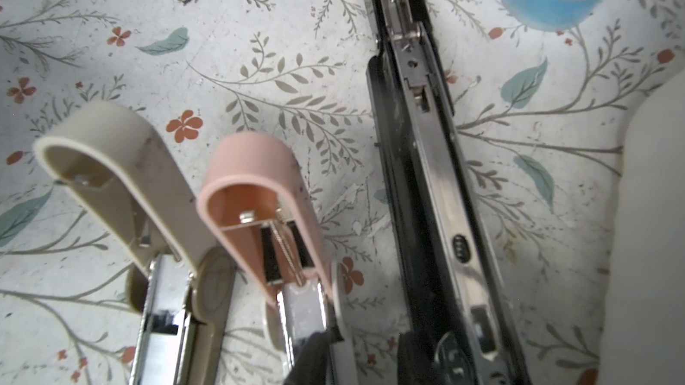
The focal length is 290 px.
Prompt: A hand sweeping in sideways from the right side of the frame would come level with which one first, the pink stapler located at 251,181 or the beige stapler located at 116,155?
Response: the pink stapler

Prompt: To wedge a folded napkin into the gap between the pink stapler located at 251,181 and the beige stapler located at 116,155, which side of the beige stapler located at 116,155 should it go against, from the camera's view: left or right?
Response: right

